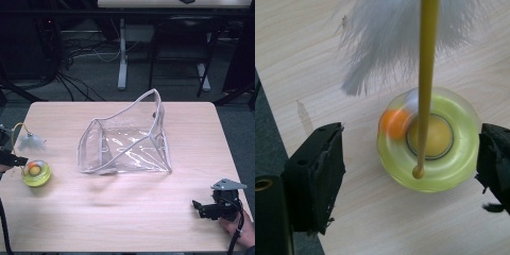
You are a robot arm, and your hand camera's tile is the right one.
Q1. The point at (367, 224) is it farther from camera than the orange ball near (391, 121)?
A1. Yes.

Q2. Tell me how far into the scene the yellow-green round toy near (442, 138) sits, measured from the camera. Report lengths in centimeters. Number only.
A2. 17.6

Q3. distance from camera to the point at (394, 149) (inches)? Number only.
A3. 7.2

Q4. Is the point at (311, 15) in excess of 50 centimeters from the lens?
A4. No.

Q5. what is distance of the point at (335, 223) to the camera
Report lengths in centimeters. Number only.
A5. 23.2

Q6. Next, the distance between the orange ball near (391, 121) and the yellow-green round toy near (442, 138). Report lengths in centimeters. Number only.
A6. 4.2

